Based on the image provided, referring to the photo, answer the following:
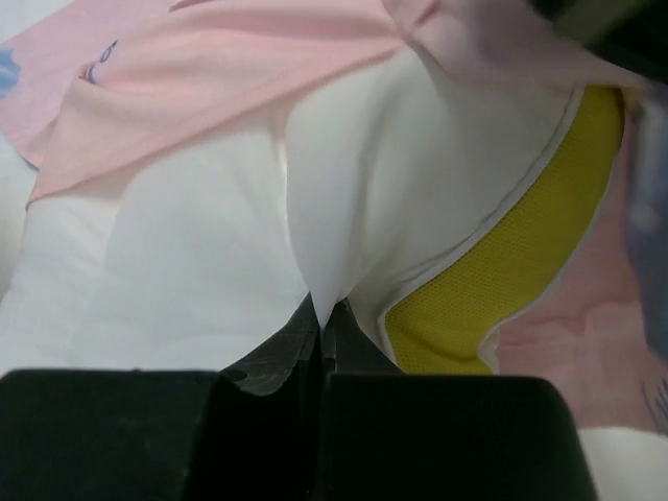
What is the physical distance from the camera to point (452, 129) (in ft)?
0.47

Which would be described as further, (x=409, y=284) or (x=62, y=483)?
(x=409, y=284)

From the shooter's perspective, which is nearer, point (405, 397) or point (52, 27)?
point (405, 397)

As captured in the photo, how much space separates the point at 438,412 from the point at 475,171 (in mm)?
130

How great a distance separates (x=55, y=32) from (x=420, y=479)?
0.60 meters

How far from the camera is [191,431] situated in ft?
0.10

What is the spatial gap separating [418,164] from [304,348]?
8.4 centimetres

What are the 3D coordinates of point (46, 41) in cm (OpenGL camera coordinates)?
(-33.1, 23.8, -45.6)

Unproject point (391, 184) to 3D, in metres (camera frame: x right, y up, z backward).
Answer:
(0.019, 0.023, -0.144)

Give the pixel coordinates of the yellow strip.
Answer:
(522, 272)

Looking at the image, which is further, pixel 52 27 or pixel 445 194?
pixel 52 27

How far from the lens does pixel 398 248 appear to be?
0.482 feet

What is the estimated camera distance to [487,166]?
0.479 ft

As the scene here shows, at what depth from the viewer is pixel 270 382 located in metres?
0.07

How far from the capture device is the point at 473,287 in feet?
0.49

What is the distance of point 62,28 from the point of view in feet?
1.51

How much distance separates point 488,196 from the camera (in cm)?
14.8

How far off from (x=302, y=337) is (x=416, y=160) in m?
0.08
